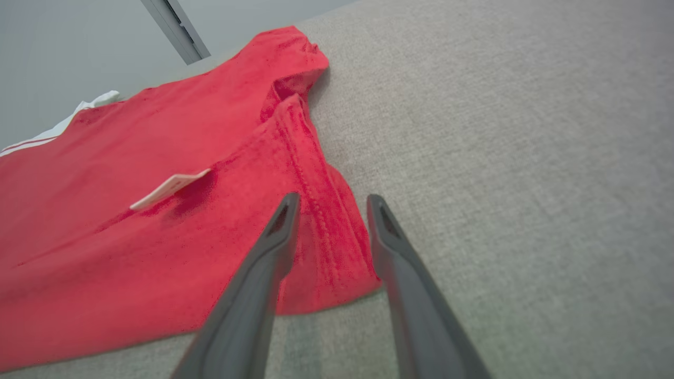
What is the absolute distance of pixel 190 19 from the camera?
537 mm

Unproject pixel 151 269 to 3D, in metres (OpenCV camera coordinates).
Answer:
(-0.093, 0.042, 0.127)

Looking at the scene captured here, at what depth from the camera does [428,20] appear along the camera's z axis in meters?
0.215

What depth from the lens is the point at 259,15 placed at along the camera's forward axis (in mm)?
552

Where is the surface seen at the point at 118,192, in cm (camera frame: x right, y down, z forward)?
(-14.7, 0.4, 17.0)

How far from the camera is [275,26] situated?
57.0 cm

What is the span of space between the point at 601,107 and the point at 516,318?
116mm

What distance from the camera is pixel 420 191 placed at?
0.387 ft

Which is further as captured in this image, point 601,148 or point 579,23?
point 579,23

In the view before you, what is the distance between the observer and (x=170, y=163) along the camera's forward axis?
0.174 m

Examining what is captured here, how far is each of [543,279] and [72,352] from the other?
210 mm

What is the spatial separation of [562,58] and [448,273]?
0.153m

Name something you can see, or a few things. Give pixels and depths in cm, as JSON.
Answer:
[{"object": "stitched hem", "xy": [319, 212], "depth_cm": 11.9}]

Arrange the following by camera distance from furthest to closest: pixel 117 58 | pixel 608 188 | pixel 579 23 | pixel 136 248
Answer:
pixel 117 58
pixel 579 23
pixel 136 248
pixel 608 188

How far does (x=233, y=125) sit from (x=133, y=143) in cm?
9.0

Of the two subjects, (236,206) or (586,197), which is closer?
(586,197)

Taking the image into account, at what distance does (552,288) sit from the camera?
86 millimetres

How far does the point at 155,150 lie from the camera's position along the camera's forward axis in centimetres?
18.8
